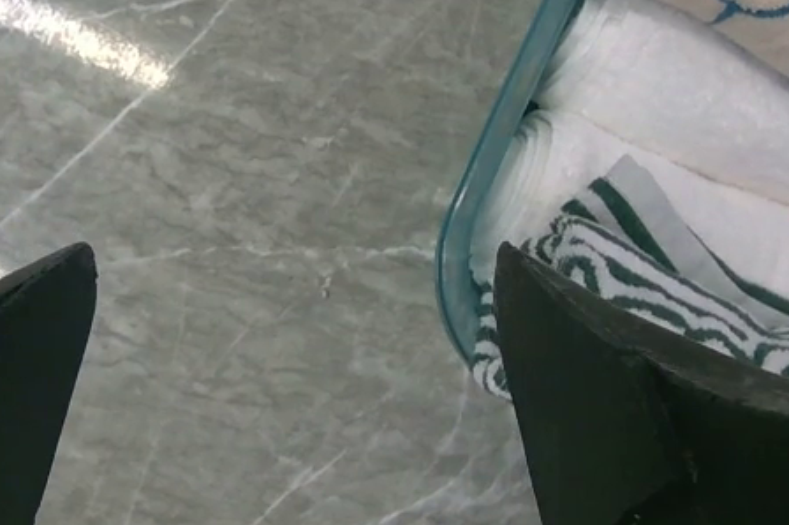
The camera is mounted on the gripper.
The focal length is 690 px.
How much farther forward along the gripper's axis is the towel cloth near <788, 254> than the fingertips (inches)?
4.4 in along the approach axis.
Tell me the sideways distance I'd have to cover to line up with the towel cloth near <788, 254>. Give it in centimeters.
From here, 24.4 cm to the right.
